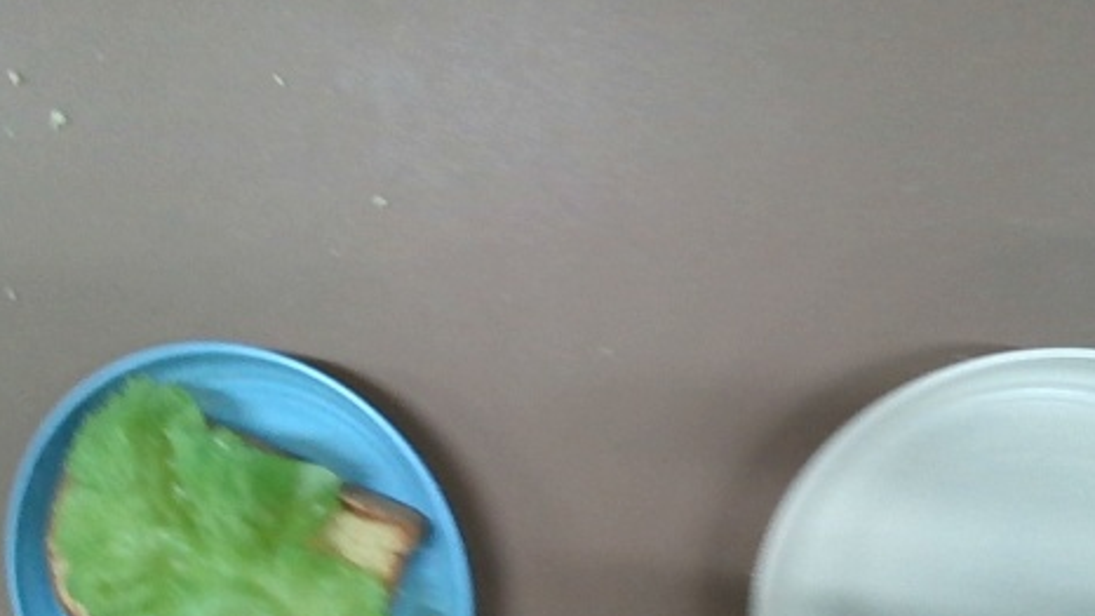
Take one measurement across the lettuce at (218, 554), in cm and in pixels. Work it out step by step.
Physical size ≈ 14.1 cm
Edges: (55, 515), (389, 595)
Apparent size = √((389 - 55)² + (595 - 515)²) = 343 px
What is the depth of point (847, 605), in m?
0.326
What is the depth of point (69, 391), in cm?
38.4
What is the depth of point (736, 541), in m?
0.344
